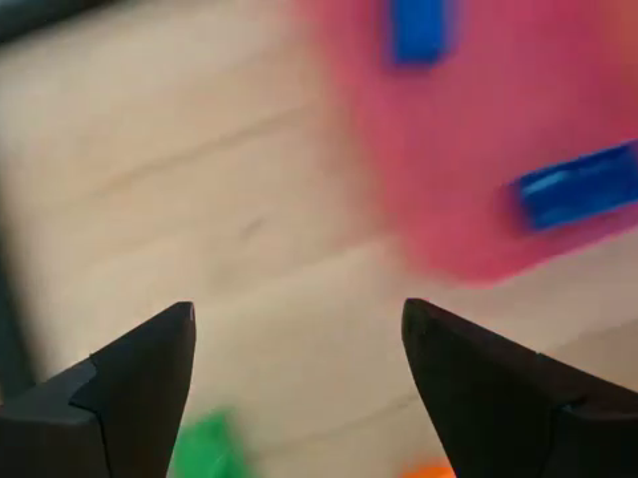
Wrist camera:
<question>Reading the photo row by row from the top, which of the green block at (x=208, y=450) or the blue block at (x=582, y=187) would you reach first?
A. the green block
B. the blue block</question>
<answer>B.</answer>
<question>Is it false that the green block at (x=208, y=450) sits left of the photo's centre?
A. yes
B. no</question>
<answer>B.</answer>
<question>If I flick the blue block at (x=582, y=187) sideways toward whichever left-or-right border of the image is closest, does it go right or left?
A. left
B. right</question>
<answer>B.</answer>
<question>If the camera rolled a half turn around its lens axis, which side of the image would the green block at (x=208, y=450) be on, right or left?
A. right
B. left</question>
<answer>A.</answer>
